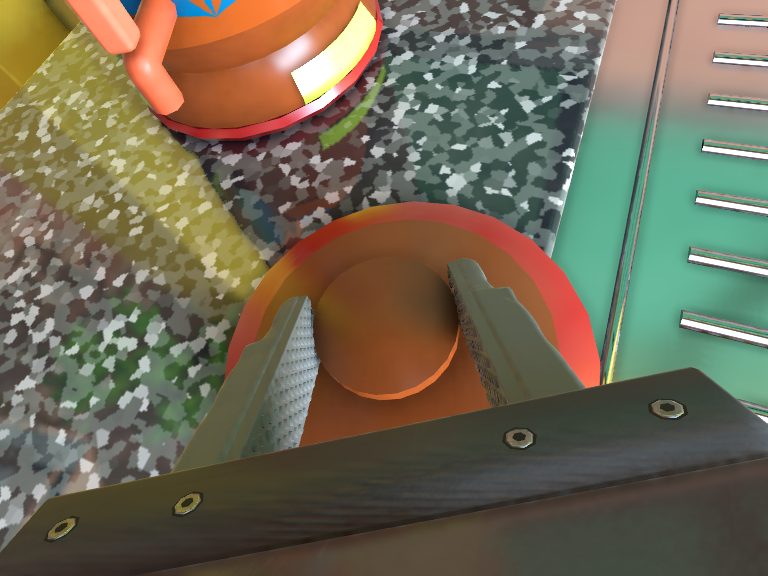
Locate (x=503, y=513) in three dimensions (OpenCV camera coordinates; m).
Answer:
(0.014, 0.027, 0.054)

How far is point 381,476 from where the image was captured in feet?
0.214

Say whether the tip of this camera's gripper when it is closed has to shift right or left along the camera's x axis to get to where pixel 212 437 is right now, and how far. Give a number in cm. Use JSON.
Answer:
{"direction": "left", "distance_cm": 3.8}

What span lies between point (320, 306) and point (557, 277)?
0.108 meters

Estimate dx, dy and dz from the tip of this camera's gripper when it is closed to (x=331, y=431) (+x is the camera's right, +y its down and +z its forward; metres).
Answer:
(-0.021, 0.051, 0.001)

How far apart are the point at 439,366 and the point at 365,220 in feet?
0.335

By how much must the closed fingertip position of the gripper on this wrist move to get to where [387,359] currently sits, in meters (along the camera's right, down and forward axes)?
(0.002, 0.018, -0.022)

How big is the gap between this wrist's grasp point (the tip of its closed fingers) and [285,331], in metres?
0.046

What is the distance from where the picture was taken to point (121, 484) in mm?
78

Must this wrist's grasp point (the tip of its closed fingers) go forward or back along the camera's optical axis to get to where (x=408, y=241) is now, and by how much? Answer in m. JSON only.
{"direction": "forward", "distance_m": 0.037}

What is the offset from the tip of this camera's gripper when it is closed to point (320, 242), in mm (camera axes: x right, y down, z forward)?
(-32, -30, 50)

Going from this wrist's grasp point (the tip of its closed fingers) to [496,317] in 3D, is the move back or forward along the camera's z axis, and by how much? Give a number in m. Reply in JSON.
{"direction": "back", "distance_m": 0.061}

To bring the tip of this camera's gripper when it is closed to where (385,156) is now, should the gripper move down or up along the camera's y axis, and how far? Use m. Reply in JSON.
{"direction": "up", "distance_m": 0.088}

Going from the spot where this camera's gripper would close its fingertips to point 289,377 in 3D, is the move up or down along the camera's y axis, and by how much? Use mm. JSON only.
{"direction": "down", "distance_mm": 19}

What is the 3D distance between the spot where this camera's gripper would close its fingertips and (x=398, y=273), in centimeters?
1.5

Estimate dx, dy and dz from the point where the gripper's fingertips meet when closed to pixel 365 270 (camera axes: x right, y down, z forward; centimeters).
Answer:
(-0.7, -1.4, -0.2)

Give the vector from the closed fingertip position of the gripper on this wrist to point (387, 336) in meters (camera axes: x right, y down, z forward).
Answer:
(0.002, 0.010, -0.019)

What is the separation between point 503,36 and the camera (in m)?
0.313

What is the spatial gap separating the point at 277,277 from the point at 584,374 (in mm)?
148

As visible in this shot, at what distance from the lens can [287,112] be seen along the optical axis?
298 mm
